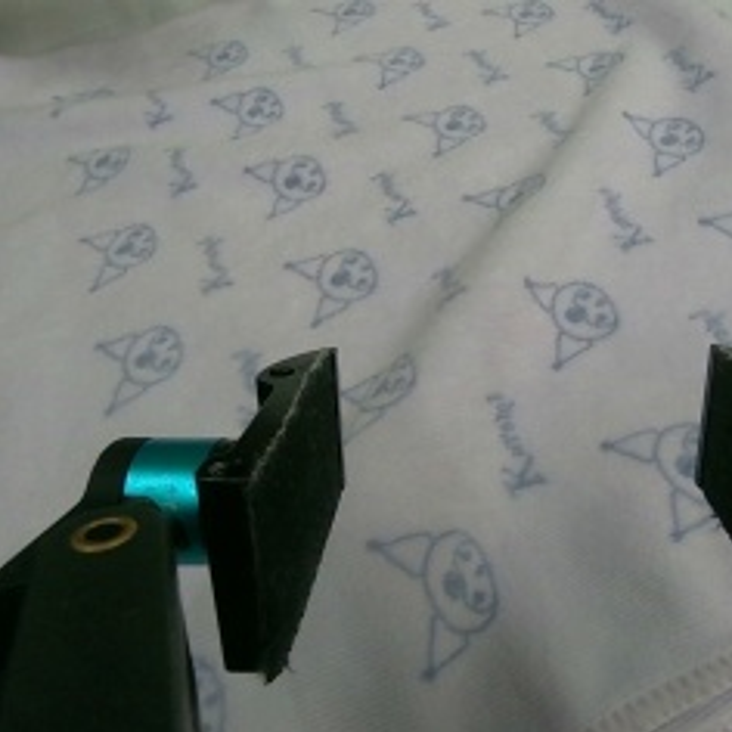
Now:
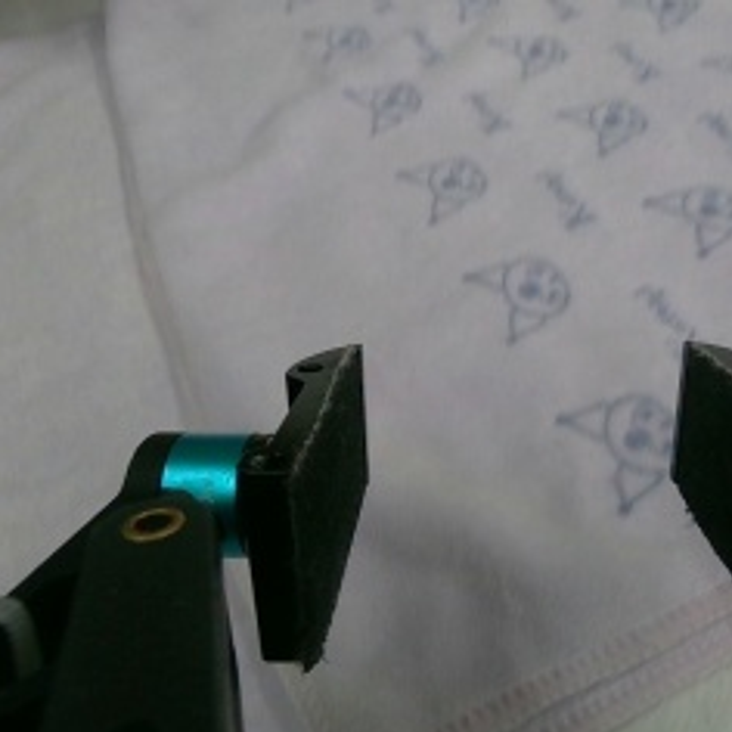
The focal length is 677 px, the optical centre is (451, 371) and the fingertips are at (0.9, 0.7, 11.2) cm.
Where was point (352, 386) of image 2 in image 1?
[323, 390]
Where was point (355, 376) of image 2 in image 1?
[327, 381]
